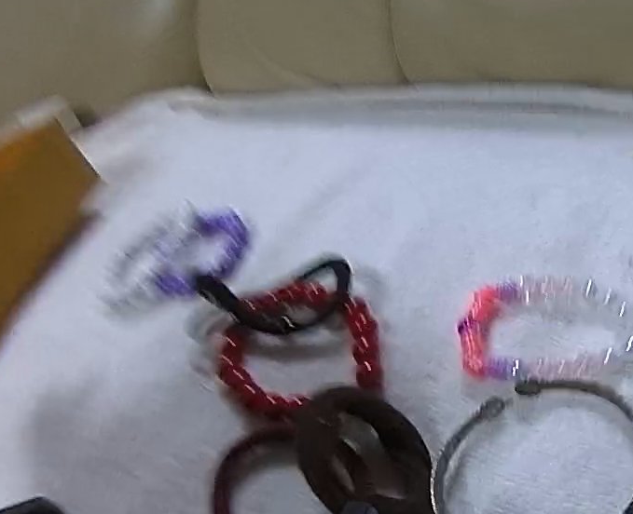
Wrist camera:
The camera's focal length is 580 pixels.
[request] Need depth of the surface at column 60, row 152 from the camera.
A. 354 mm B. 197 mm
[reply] A.
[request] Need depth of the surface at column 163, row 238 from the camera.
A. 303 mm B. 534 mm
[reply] A.
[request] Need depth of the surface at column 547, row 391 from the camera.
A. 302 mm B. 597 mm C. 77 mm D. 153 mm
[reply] D.
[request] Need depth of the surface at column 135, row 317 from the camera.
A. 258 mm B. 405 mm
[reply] A.
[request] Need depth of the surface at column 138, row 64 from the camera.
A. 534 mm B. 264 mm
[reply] A.
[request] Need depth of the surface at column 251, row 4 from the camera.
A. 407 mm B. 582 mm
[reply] A.
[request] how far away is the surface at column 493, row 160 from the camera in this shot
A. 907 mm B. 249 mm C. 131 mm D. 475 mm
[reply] B.
